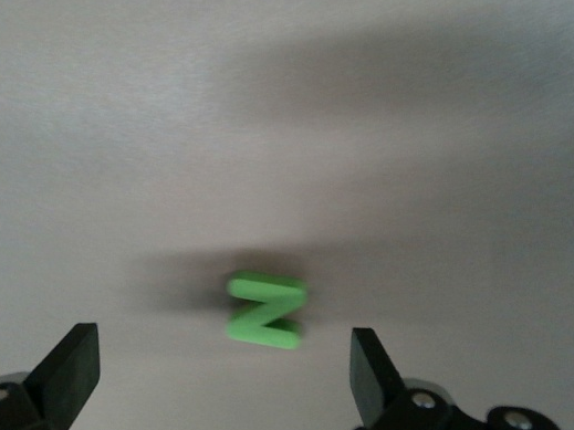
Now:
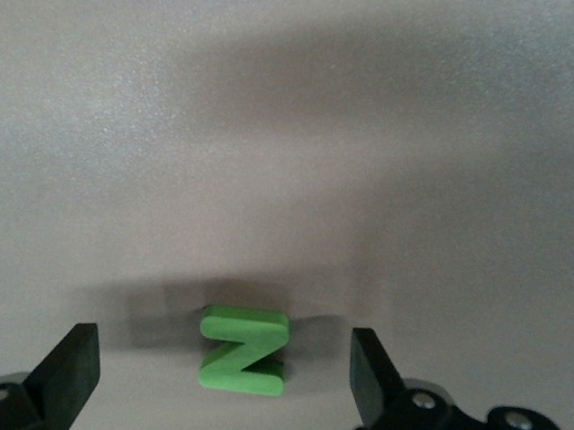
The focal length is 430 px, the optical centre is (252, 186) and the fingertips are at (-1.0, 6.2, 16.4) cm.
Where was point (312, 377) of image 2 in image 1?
[325, 335]
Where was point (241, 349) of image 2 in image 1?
[263, 308]
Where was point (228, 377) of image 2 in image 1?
[252, 331]
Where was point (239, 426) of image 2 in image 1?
[260, 374]
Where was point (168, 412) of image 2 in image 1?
[199, 360]
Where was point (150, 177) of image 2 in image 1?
[192, 160]
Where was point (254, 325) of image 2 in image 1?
[275, 288]
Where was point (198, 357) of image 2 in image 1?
[226, 313]
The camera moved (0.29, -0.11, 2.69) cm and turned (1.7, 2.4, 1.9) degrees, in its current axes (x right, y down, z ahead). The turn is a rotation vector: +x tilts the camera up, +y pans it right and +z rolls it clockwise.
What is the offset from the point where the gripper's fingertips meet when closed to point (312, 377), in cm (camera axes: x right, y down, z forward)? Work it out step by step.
Same point in image 1: (325, 335)
Lens distortion: small
With the camera's turn undone = (325, 335) rotated by (-1.7, -2.4, -1.9) degrees = (312, 346)
Parallax in y = 346 - 377 = -31 px
Pixels from centre = 346 - 186 = 160 px
Depth = (focal length · move down - pixels from centre · move ahead) / parallax = (430 · (-0.11) - 160 · 2.69) / (-31) = (-47.3 - 430.4) / (-31) = -477.7 / (-31) = 15.4 cm
Right of the camera = (x - centre x) · depth / focal length = (312 - 252) · 15.4 / 430 = 2.1 cm
Down from the camera = (y - centre y) · depth / focal length = (377 - 186) · 15.4 / 430 = 6.8 cm
From the fingertips = (right, down, depth) - fingertips = (2.1, 6.8, 15.4) - (-1.0, 6.2, 16.4) = (3.1, 0.6, -1.0) cm
Between the fingers? maybe
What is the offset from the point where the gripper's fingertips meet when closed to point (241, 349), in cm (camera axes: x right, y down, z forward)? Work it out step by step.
Same point in image 1: (263, 308)
Lens distortion: small
With the camera's turn undone = (263, 308) rotated by (-1.7, -2.4, -1.9) degrees = (249, 322)
Parallax in y = 322 - 349 = -27 px
Pixels from centre = 322 - 186 = 136 px
Depth = (focal length · move down - pixels from centre · move ahead) / parallax = (430 · (-0.11) - 136 · 2.69) / (-27) = (-47.3 - 365.84) / (-27) = -413.14 / (-27) = 15.3 cm
Right of the camera = (x - centre x) · depth / focal length = (241 - 252) · 15.3 / 430 = -0.4 cm
Down from the camera = (y - centre y) · depth / focal length = (349 - 186) · 15.3 / 430 = 5.8 cm
From the fingertips = (right, down, depth) - fingertips = (-0.4, 5.8, 15.3) - (-1.0, 6.2, 16.4) = (0.6, -0.4, -1.1) cm
Between the fingers? yes
